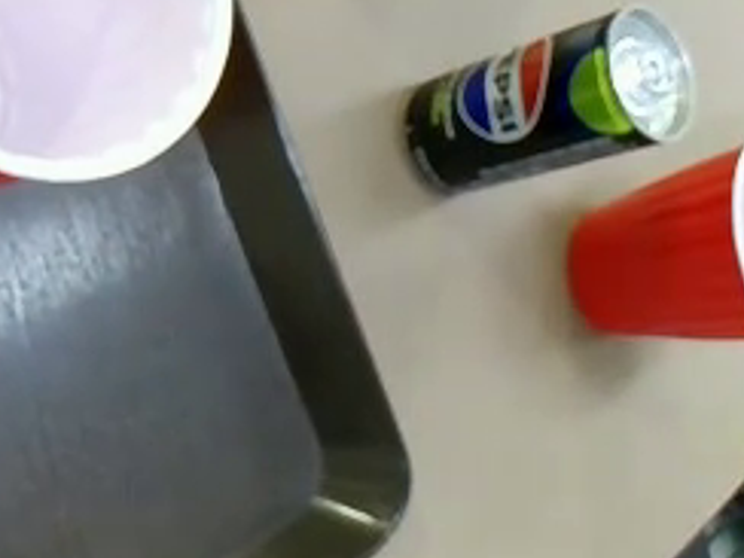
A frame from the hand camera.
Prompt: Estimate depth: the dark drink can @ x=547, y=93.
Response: 410 mm

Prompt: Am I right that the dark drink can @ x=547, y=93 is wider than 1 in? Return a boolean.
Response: True

